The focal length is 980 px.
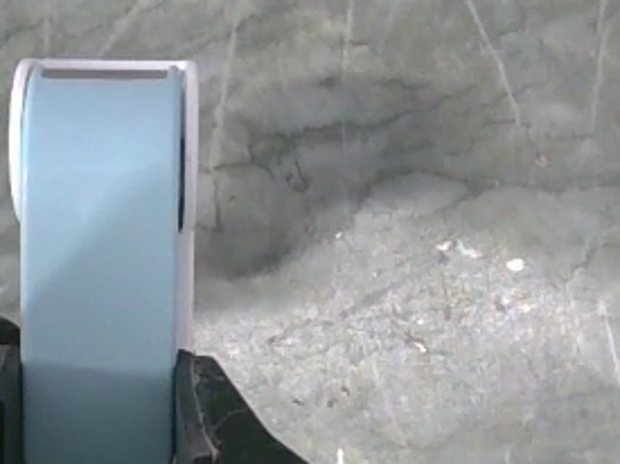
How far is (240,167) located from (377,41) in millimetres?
37

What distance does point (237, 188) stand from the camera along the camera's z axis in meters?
0.191

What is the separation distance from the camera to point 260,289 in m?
0.197

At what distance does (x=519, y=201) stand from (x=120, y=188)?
7.2 centimetres

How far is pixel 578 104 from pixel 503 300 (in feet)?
0.120

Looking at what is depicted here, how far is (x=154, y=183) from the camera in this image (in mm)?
133

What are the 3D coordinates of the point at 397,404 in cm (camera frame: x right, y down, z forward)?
(1.6, 3.3, 19.4)

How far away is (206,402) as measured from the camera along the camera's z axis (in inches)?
4.71

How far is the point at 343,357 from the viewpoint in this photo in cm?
19.5

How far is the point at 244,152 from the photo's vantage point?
18.8 cm

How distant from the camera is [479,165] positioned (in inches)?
6.77

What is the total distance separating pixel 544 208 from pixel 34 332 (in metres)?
0.087

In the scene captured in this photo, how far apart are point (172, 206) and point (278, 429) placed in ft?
0.286

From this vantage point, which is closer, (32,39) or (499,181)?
(499,181)

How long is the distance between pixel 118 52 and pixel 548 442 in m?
0.109

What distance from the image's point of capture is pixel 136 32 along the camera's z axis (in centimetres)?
18.8

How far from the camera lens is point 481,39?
0.165 m

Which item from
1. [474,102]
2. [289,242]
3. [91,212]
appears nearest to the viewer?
[91,212]

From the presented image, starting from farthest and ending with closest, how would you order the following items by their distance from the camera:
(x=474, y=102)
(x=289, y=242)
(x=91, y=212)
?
(x=289, y=242) > (x=474, y=102) > (x=91, y=212)

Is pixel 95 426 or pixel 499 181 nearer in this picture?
pixel 95 426

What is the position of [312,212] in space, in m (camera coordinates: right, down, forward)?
(0.000, -0.004, 0.187)

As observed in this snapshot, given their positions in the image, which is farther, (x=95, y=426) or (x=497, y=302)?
(x=497, y=302)

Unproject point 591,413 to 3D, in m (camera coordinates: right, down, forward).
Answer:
(0.048, 0.032, 0.179)
